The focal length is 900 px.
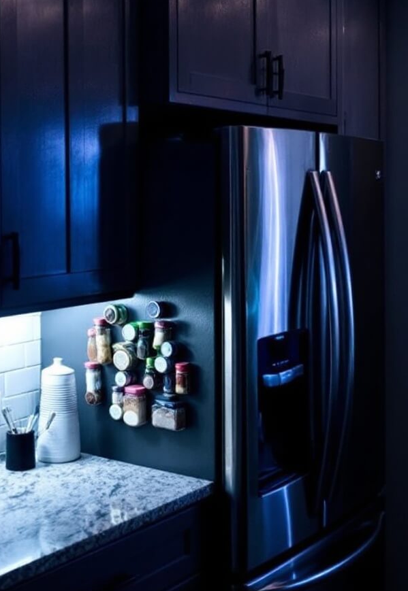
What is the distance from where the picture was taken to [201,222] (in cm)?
222

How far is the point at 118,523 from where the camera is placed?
6.32 ft

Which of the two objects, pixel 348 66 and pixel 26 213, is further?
pixel 348 66

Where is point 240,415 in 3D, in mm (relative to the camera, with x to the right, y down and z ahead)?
(89, 291, 2210)

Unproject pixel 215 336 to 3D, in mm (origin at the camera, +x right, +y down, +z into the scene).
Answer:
(28, 100, 2224)

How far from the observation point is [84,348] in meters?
2.45

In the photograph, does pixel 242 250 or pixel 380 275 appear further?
pixel 380 275

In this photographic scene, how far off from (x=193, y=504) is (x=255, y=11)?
1366 millimetres

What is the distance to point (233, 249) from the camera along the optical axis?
85.8 inches

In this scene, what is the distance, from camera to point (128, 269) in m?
2.30

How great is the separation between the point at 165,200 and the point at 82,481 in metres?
0.73

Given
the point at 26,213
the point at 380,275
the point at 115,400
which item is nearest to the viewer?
the point at 26,213

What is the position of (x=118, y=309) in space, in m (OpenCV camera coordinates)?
(-0.22, 0.04, 2.37)

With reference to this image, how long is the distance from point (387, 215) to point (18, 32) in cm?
191

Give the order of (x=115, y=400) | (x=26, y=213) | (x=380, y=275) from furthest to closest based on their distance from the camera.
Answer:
1. (x=380, y=275)
2. (x=115, y=400)
3. (x=26, y=213)

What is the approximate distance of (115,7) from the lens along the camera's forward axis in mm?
2205

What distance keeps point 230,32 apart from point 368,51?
0.97 metres

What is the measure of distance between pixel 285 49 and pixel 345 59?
0.47 m

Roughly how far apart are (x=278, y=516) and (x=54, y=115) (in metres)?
1.16

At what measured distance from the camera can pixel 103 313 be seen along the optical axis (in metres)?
2.40

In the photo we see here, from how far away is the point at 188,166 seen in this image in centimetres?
223

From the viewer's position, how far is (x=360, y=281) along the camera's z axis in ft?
9.12

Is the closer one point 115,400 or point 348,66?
point 115,400
